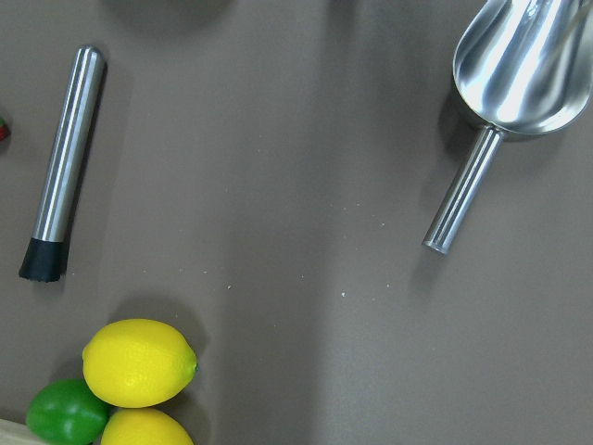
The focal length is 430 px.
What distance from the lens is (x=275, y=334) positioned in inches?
14.16

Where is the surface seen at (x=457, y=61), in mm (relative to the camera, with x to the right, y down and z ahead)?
(114, -114, 306)

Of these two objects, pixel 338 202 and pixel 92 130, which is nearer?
pixel 338 202

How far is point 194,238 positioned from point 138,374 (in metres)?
0.115

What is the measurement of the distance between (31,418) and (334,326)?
25.2 cm

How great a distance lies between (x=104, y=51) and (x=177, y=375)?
0.287 m

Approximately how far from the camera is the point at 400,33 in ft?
1.138

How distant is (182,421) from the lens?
1.215 feet

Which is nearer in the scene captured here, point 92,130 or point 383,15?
point 383,15

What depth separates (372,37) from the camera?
0.350m

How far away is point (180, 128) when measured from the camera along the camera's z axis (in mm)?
372

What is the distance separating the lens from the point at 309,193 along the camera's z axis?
0.356m

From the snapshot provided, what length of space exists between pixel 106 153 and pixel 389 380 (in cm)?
31.1

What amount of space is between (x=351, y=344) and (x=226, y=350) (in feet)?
0.349

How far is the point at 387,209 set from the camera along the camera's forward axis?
347 mm

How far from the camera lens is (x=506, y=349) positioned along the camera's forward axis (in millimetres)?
334

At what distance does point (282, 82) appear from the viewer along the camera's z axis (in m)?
0.360

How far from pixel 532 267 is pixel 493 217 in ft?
0.158

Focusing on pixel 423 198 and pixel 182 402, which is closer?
pixel 423 198

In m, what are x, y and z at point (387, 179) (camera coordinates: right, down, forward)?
(0.073, -0.034, 0.348)

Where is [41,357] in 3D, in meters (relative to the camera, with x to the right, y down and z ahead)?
(-0.234, 0.124, 0.389)
